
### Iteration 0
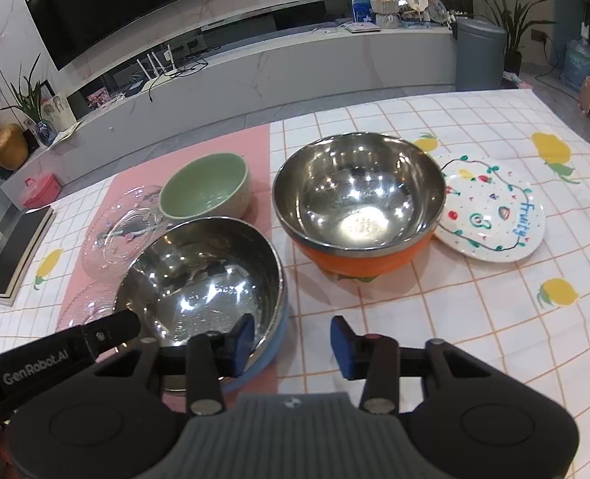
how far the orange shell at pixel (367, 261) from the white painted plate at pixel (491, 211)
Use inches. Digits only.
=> 6.6
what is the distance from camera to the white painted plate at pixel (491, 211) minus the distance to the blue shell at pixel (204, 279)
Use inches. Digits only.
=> 1.3
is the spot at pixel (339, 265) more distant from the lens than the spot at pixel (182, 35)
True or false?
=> False.
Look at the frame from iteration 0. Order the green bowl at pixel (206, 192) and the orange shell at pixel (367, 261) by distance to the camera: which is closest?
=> orange shell
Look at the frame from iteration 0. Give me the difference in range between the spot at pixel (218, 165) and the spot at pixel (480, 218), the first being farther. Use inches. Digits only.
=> 2.7

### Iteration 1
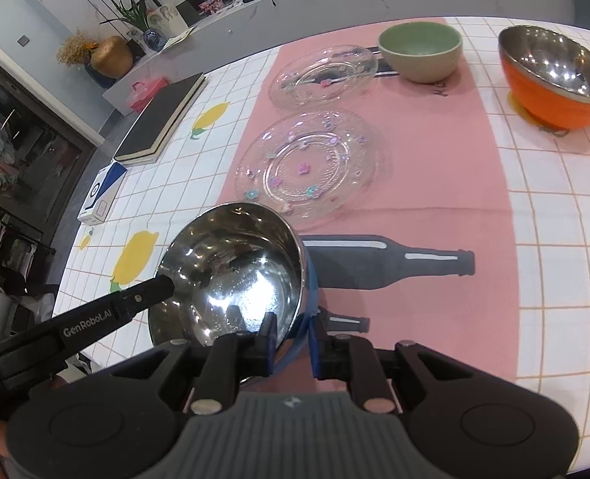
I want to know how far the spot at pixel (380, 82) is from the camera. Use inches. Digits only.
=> 12.3
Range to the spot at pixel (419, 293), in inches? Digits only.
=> 7.8

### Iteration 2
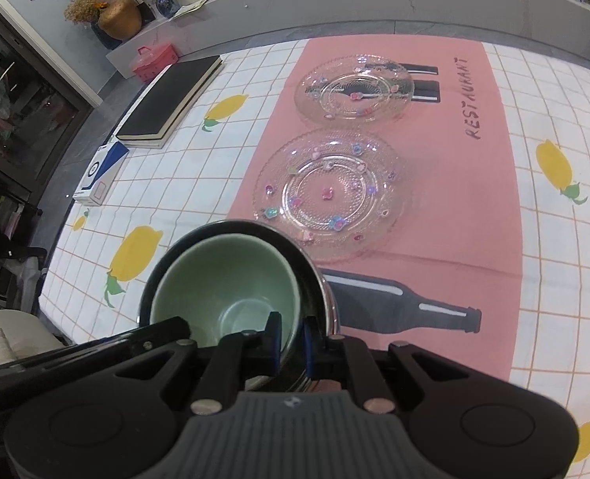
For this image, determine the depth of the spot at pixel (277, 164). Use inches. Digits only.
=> 12.9
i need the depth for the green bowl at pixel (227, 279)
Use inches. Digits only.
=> 7.2
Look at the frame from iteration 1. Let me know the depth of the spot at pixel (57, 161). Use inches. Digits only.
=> 79.8
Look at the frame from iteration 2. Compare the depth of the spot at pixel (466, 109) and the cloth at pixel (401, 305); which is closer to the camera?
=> cloth at pixel (401, 305)

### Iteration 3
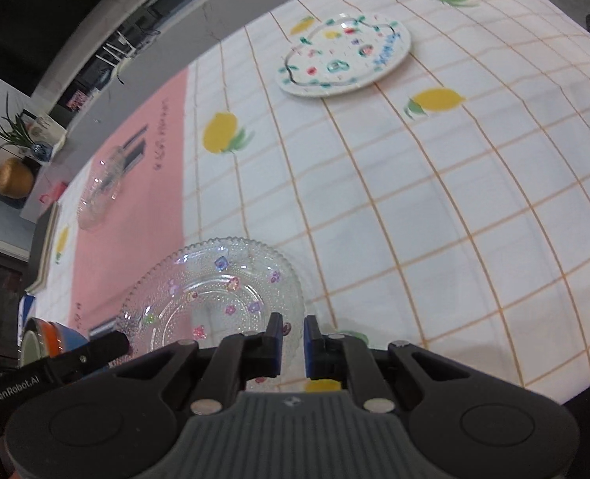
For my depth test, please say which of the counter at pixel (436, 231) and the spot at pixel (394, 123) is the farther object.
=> spot at pixel (394, 123)
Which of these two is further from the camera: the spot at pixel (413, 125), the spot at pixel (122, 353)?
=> spot at pixel (413, 125)
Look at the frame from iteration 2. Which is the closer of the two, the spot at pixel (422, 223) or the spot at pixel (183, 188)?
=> spot at pixel (422, 223)
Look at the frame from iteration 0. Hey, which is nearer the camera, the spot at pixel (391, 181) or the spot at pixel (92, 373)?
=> spot at pixel (92, 373)
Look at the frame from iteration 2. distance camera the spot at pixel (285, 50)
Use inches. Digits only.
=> 17.4
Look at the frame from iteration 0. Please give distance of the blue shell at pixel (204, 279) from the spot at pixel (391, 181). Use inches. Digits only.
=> 6.6
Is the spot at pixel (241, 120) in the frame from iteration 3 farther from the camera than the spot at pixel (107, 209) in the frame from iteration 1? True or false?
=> False.
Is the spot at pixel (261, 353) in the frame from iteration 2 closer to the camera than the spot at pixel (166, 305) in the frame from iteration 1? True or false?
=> True.
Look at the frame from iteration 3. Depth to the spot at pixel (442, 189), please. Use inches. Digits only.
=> 7.0
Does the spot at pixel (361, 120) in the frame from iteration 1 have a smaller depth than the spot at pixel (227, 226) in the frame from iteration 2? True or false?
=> False.
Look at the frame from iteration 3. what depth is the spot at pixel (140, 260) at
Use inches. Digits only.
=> 11.8
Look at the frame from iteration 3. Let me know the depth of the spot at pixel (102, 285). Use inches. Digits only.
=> 13.0
